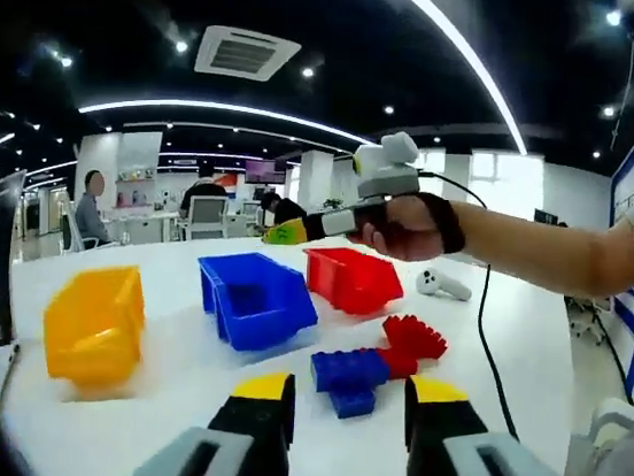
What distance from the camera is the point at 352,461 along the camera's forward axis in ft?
0.374

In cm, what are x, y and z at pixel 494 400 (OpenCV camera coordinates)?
(17.8, 16.1, 15.4)

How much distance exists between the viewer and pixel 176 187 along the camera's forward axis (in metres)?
4.916

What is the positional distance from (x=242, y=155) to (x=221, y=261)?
6.026m

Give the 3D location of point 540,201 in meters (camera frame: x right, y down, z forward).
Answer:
(3.739, -0.781, 2.788)

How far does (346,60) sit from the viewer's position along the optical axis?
232.1cm

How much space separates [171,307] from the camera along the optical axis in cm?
33.5

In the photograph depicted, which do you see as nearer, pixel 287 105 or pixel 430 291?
pixel 430 291

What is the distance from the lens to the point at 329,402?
0.178m

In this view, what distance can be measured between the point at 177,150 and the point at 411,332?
6.364 meters

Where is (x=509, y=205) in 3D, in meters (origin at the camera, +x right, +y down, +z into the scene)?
(3.349, -0.701, 3.274)

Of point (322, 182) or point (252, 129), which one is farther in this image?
point (322, 182)

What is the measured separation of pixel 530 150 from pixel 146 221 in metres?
5.946

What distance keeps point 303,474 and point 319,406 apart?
73 mm

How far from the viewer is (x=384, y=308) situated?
39.9 centimetres

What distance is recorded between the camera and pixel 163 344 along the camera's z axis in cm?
23.4

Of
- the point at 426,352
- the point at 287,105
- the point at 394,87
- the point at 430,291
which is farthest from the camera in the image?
the point at 287,105

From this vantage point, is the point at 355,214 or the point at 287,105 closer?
the point at 355,214

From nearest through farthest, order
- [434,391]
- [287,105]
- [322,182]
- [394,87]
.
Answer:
[434,391] < [394,87] < [287,105] < [322,182]

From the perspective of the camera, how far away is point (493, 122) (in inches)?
109.59

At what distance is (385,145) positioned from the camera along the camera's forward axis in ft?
0.817

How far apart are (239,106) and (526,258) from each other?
4.174 metres

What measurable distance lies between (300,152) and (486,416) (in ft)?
20.789
